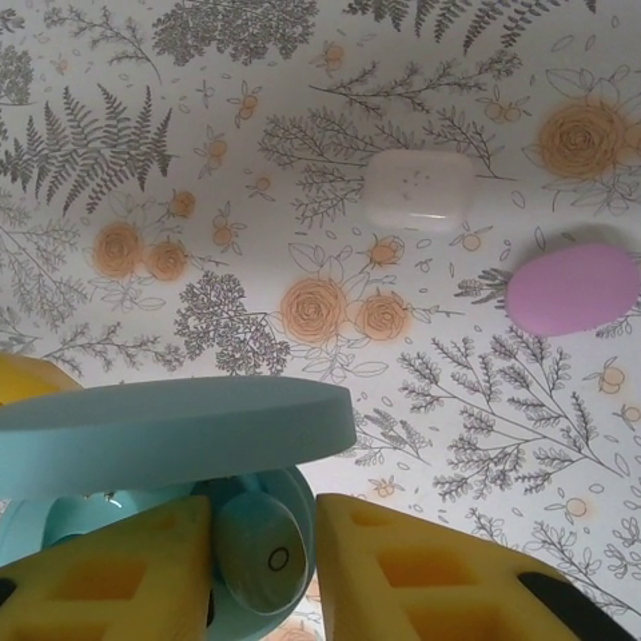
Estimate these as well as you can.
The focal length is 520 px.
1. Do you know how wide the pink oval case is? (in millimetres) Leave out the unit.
40
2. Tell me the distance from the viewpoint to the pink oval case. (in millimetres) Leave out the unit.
253
